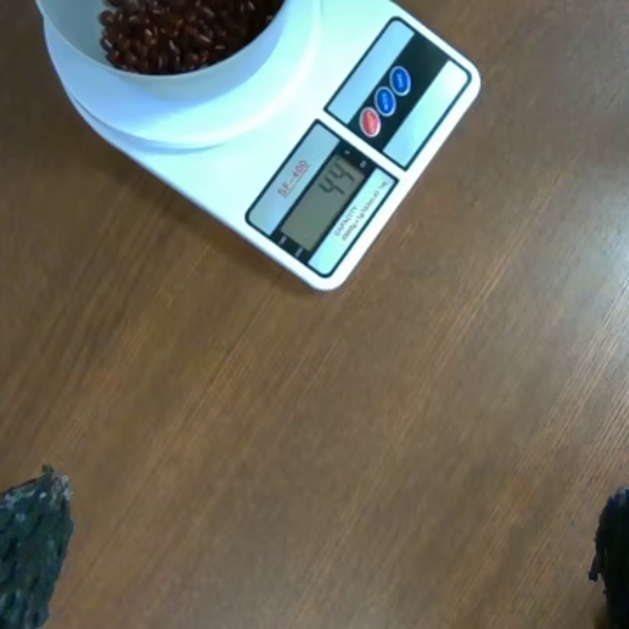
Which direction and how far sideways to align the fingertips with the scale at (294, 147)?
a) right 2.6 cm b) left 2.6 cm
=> b)
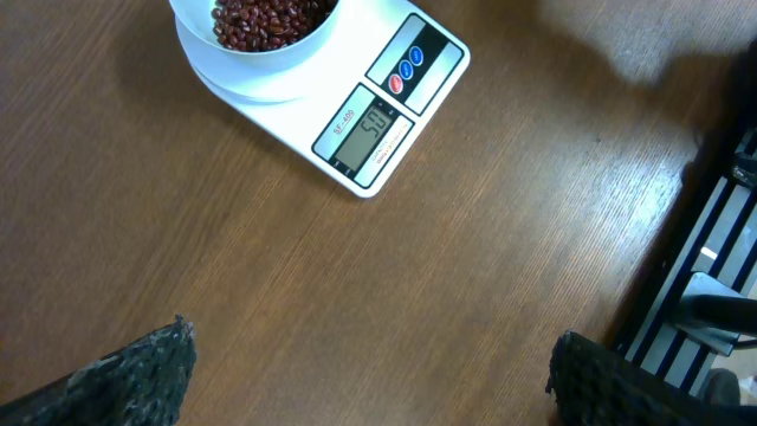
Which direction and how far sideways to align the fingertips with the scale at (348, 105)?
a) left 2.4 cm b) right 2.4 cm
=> a)
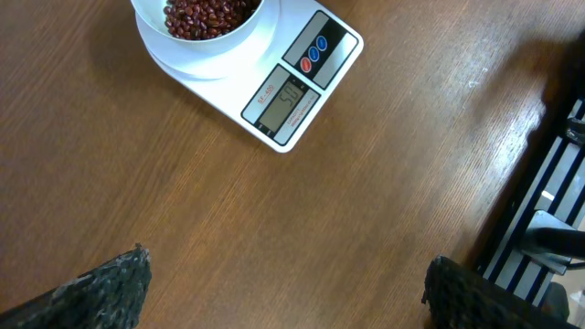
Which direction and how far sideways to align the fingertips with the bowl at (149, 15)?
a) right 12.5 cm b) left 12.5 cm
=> b)
